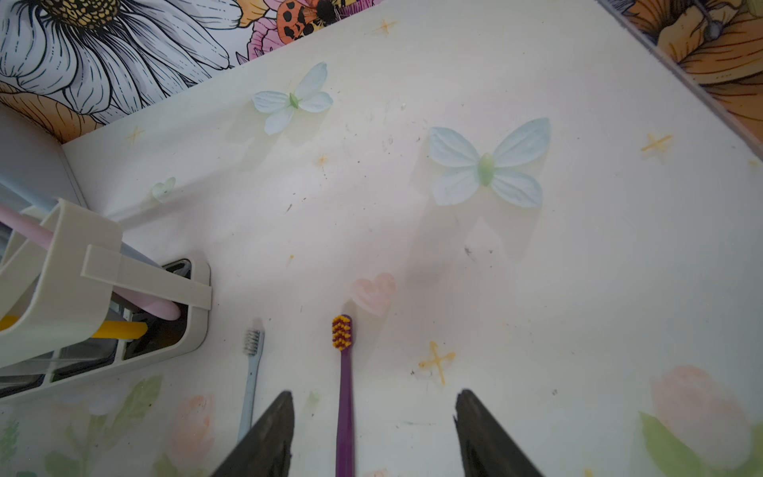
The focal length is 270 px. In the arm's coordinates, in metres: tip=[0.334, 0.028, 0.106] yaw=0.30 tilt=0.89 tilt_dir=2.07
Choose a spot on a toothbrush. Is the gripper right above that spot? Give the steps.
Toothbrush: pixel (343, 322)
Spot straight below the gripper: (412, 385)
Gap right in the picture ≈ -0.049 m
Gap up in the picture ≈ 0.040 m
Picture right, in the arm's axes = (cos(yaw), sin(yaw)) = (cos(0.30), sin(0.30)) = (0.955, 0.296)
Picture up, in the arm's axes = (-sin(yaw), cos(yaw)) = (-0.296, 0.955)
Move = gap right * picture right + gap up * picture up = -0.049 * (0.955, 0.296) + 0.040 * (-0.296, 0.955) = (-0.059, 0.024) m
New position = tip + move = (0.334, 0.028) + (-0.059, 0.024) = (0.275, 0.052) m
Distance to move = sqrt((-0.059)^2 + 0.024^2) = 0.064 m
Lined up (within 0.02 m)? 0.064 >= 0.02, so no
